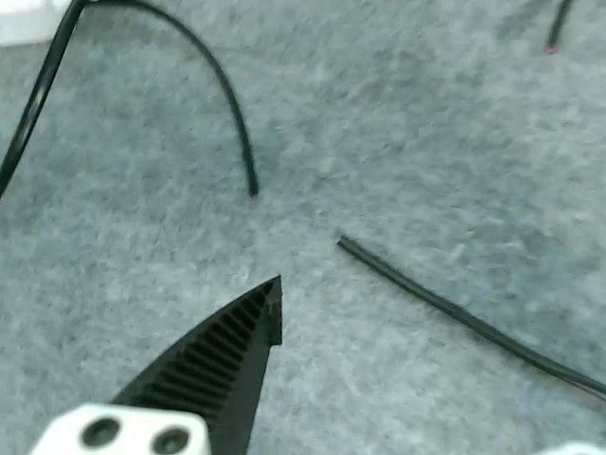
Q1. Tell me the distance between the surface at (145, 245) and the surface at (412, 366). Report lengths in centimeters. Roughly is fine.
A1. about 12cm

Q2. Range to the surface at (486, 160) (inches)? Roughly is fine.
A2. about 7in

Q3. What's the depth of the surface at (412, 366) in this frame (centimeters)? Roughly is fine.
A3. about 17cm

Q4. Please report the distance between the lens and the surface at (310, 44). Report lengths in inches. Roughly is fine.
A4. about 7in

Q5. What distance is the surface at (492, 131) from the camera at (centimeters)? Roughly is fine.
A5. about 17cm

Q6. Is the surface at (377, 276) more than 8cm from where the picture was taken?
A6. yes

